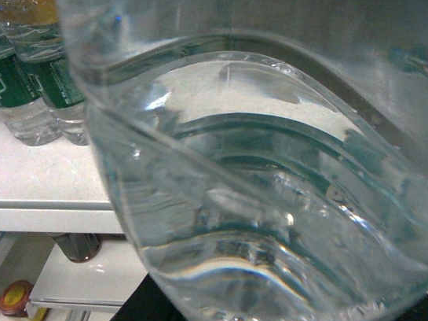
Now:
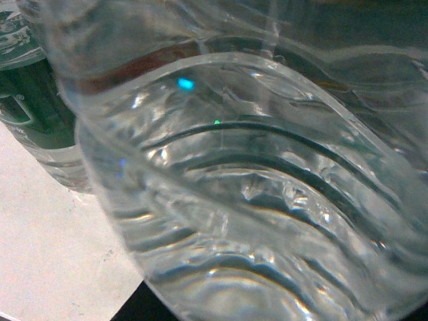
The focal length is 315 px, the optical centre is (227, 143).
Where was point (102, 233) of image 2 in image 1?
[49, 159]
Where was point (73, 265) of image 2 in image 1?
[33, 175]
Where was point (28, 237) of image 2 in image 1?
[4, 170]
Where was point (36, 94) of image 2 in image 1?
[7, 73]
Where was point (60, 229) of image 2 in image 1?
[24, 163]
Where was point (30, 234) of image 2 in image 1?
[5, 169]
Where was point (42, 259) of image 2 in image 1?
[14, 176]
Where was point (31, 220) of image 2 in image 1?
[5, 163]
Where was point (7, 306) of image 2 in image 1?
out of view
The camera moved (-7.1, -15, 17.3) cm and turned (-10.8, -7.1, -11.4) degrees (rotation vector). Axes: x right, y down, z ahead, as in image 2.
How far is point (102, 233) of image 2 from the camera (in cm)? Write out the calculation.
Same point in image 1: (49, 159)
Lens distortion: small
Corrected for the turn = (49, 159) rotated by (10.8, 7.1, 11.4) degrees = (101, 70)
Parallax in y = 70 - 233 = -163 px
Pixels from centre = 70 - 143 = -73 px
Depth = (focal length * move down - pixels from centre * move ahead) / parallax = (315 * (-15) - (-73) * 17.3) / (-163) = (-4725 - (-1262.9)) / (-163) = -3462.1 / (-163) = 21.2 cm
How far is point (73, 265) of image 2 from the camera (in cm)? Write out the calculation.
Same point in image 1: (33, 175)
Lens distortion: small
Corrected for the turn = (33, 175) rotated by (10.8, 7.1, 11.4) degrees = (85, 82)
Parallax in y = 82 - 265 = -183 px
Pixels from centre = 82 - 143 = -61 px
Depth = (focal length * move down - pixels from centre * move ahead) / parallax = (315 * (-15) - (-61) * 17.3) / (-183) = (-4725 - (-1055.3)) / (-183) = -3669.7 / (-183) = 20.1 cm
